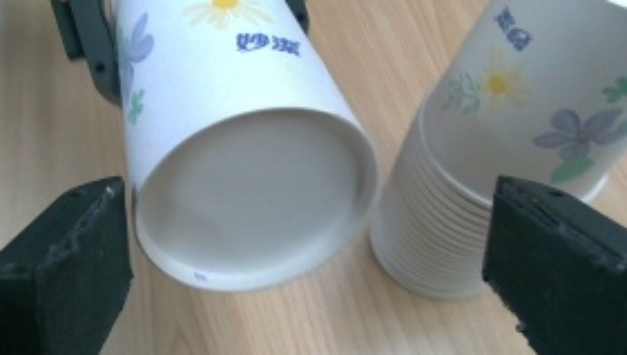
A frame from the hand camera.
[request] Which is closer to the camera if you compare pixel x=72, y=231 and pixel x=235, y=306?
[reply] pixel x=72, y=231
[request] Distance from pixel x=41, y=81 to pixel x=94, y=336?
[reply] about 302 millimetres
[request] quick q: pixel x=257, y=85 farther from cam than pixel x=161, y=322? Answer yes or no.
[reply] no
